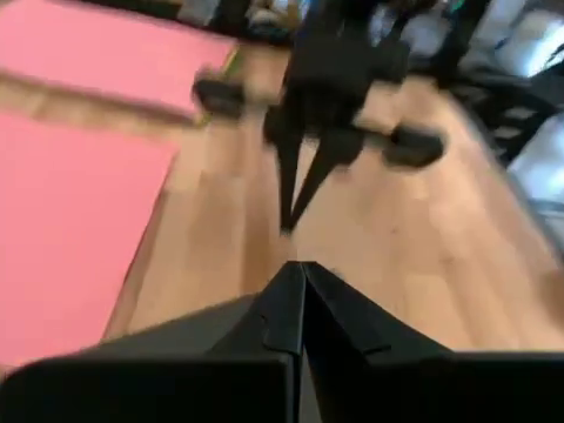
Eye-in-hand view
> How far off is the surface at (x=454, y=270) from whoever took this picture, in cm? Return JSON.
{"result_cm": 34.1}
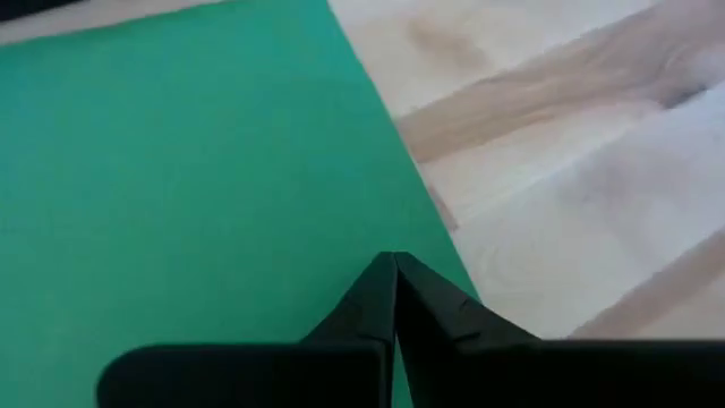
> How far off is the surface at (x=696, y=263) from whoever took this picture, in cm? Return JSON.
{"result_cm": 12.1}
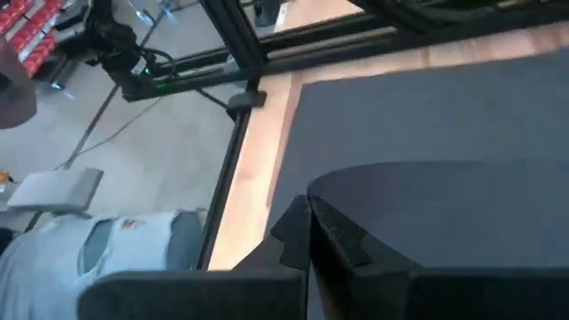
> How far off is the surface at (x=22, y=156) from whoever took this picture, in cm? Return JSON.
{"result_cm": 194.3}
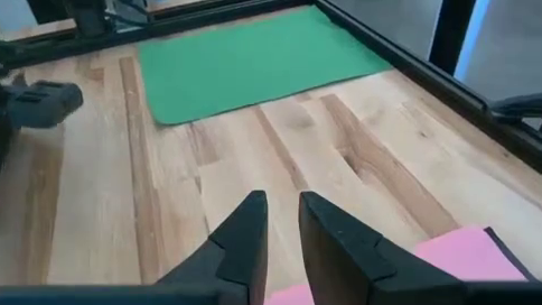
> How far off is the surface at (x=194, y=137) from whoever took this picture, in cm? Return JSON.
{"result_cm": 38.6}
